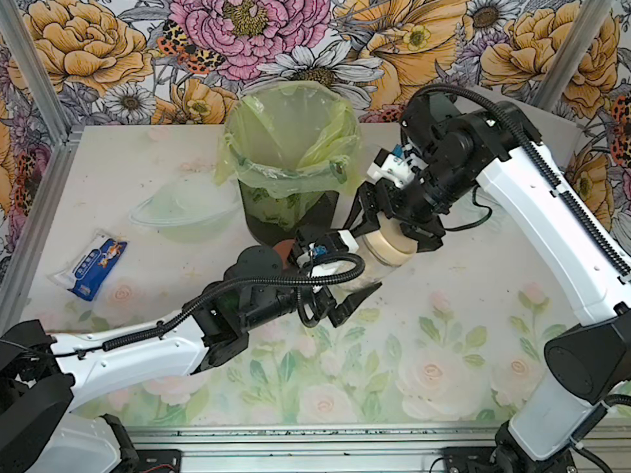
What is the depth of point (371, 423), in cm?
81.2
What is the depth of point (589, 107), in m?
1.061
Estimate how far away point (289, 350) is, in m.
0.882
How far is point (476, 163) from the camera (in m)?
0.528
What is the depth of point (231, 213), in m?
1.073
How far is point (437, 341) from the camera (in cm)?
89.8
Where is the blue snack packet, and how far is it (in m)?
(87, 272), 0.948 m
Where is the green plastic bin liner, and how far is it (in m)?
(283, 138), 0.934 m
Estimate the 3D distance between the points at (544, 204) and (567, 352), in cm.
14.8
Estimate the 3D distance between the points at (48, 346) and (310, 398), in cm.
50.9
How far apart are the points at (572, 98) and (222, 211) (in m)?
0.827
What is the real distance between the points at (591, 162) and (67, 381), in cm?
107.4
